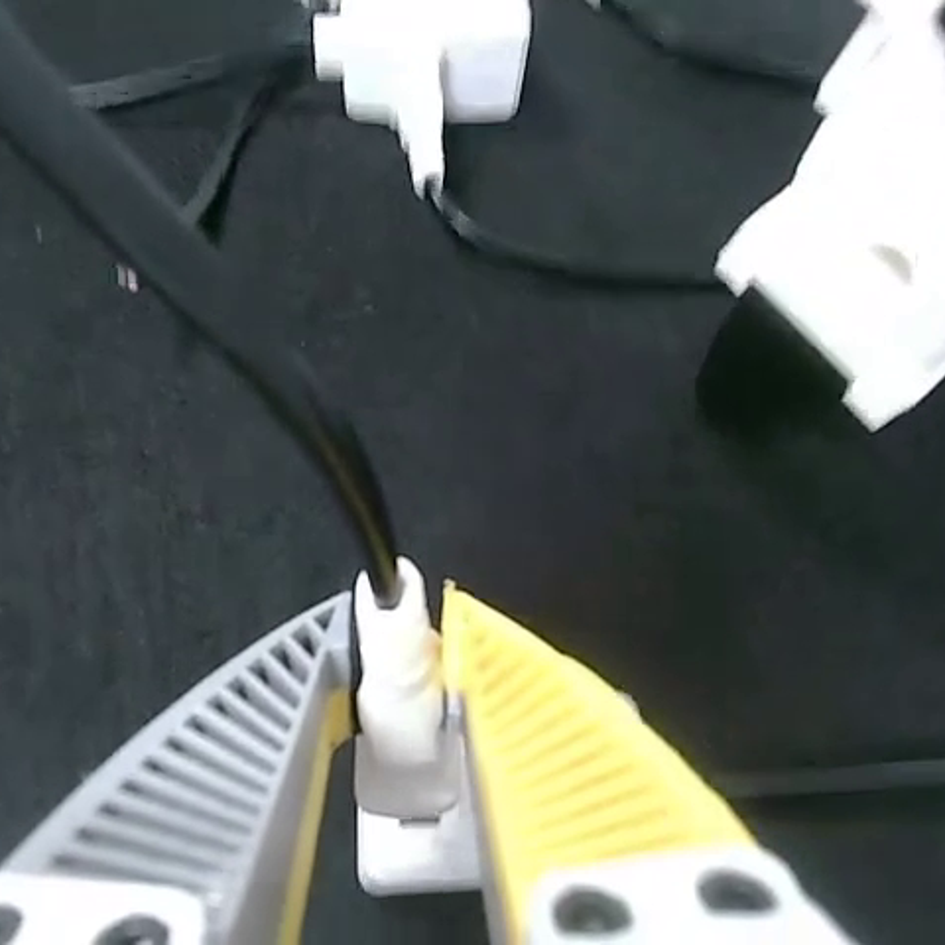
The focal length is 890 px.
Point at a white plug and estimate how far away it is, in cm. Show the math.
Location: (418, 63)
Edges: (345, 97), (518, 97)
Span in the image = 518 - 345 = 173 px
Actual span ≈ 4.8 cm
Depth = focal length * actual span / span in the image = 890 * 4.8 / 173 = 24.7 cm
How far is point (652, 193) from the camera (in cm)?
25.0
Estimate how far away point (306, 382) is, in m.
0.082
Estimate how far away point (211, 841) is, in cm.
8.2
